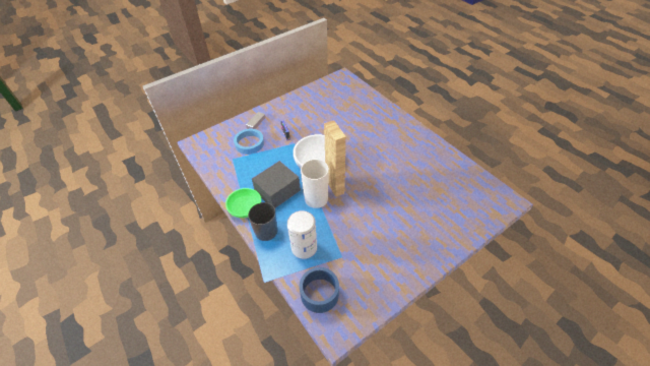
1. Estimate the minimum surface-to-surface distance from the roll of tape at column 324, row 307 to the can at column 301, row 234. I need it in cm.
5cm
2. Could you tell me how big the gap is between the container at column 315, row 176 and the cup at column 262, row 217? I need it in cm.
10cm
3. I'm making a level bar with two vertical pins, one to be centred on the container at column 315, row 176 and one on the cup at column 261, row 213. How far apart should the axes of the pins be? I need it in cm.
17cm
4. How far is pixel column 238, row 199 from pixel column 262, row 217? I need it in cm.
11cm
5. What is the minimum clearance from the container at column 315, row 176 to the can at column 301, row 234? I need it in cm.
9cm
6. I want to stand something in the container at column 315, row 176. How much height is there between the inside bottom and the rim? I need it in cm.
12cm
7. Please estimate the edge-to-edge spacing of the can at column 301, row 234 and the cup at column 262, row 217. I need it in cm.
5cm
